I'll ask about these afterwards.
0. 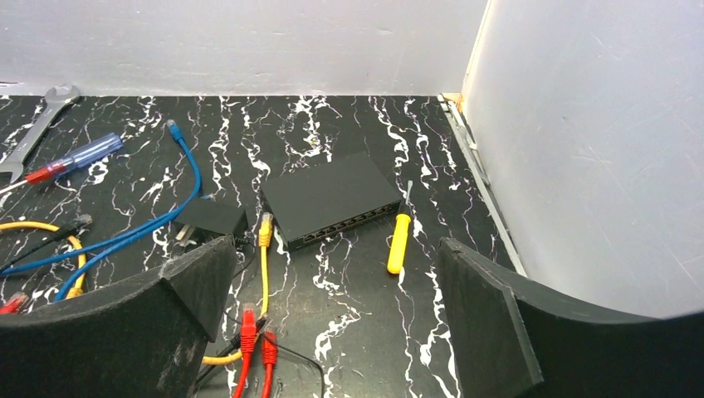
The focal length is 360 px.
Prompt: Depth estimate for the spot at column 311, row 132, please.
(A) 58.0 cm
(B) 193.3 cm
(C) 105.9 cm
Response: (A) 58.0 cm

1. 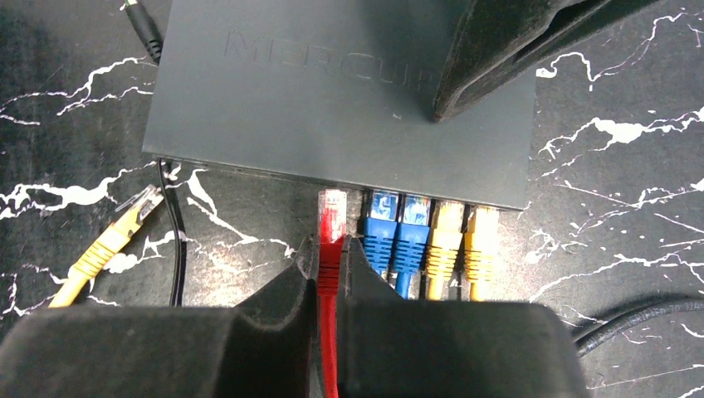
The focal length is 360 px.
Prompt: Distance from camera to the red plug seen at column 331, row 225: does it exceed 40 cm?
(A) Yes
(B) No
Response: (B) No

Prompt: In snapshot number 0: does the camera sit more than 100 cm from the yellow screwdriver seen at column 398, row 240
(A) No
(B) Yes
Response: (A) No

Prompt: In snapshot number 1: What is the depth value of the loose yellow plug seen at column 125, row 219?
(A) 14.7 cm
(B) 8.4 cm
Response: (A) 14.7 cm

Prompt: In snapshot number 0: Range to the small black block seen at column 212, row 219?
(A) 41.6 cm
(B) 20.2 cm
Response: (A) 41.6 cm

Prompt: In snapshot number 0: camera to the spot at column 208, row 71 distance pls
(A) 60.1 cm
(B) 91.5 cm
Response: (A) 60.1 cm

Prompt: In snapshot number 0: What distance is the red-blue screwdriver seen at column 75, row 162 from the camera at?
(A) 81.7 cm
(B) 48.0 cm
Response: (B) 48.0 cm

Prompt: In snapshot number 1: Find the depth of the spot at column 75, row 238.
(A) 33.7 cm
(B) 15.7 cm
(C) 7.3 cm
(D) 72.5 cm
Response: (B) 15.7 cm

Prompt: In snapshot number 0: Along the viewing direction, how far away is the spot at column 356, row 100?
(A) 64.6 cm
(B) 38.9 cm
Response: (A) 64.6 cm

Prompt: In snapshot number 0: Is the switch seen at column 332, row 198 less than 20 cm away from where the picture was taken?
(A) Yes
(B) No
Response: (B) No

